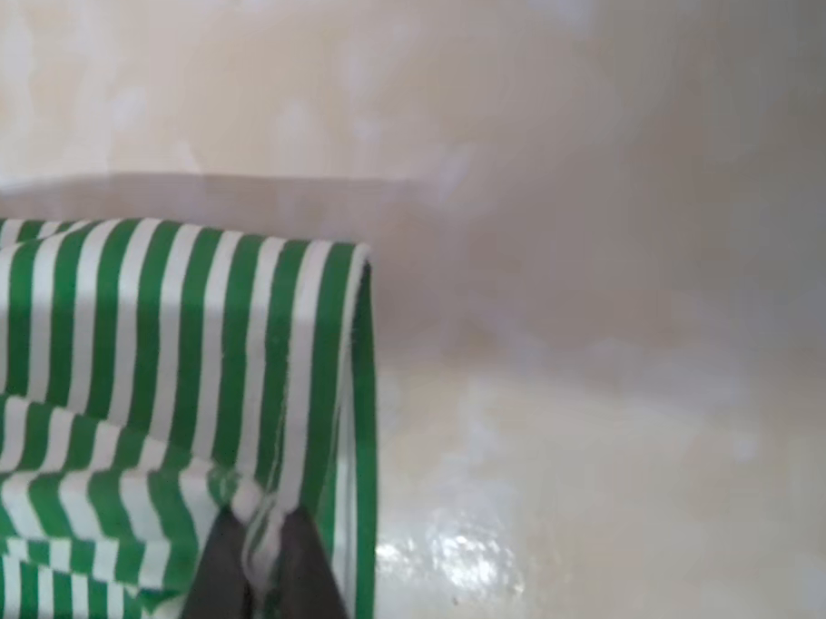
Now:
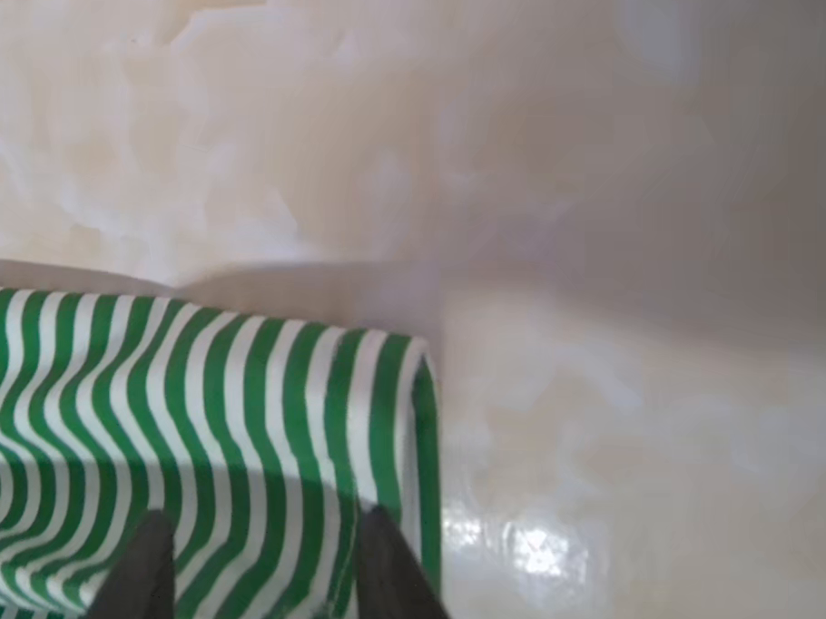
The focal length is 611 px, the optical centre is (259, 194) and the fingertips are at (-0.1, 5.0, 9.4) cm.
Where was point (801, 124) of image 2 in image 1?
[687, 73]
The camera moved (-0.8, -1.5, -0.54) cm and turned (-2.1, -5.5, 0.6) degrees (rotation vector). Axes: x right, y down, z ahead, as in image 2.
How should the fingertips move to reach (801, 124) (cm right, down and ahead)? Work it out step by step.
In image 1: (687, 73)
Lens distortion: small
With the camera's turn undone = (687, 73) rotated by (2.1, 5.5, -0.6) degrees = (784, 34)
Shift in y = 34 - 124 = -90 px
Pixels from centre = 34 - 194 = -160 px
Depth = (focal length × move down - pixels from centre × move ahead) / shift = (611 × (-1.5) - (-160) × (-0.54)) / (-90) = (-916.5 - 86.4) / (-90) = -1002.9 / (-90) = 11.1 cm
Right of the camera = (x - centre x) × depth / focal length = (801 - 259) × 11.1 / 611 = 9.8 cm
Down from the camera = (y - centre y) × depth / focal length = (124 - 194) × 11.1 / 611 = -1.3 cm
Offset = (right, down, depth) - fingertips = (9.8, -1.3, 11.1) - (-0.1, 5.0, 9.4) = (9.9, -6.3, 1.7) cm
Would the fingertips close on that exact spot? no
